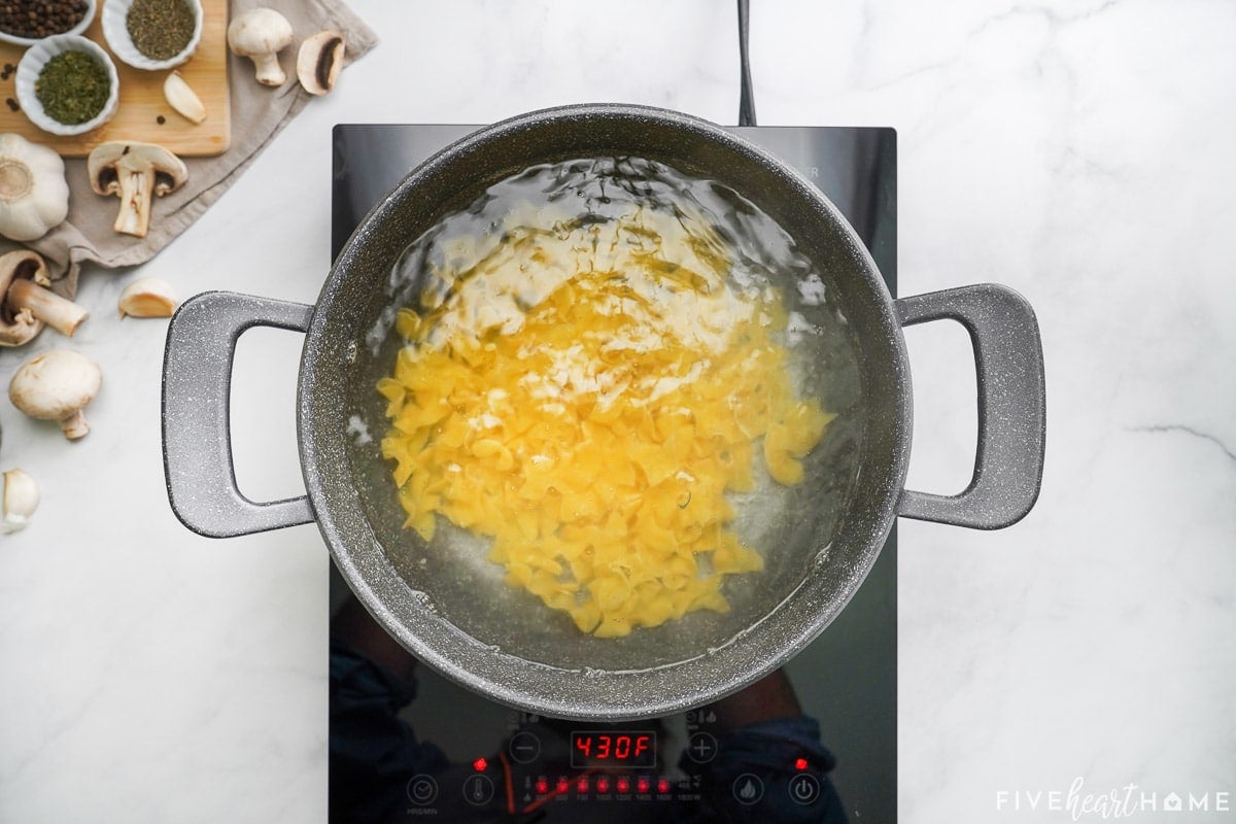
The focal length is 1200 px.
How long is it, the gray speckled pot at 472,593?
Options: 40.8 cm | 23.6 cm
40.8 cm
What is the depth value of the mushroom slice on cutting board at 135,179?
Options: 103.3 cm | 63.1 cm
63.1 cm
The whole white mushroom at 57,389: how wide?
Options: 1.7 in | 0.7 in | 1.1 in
1.7 in
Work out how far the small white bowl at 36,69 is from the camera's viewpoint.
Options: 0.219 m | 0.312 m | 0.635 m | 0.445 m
0.635 m
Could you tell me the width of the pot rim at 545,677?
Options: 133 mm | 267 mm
267 mm
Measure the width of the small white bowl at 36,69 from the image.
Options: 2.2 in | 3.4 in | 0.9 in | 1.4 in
2.2 in
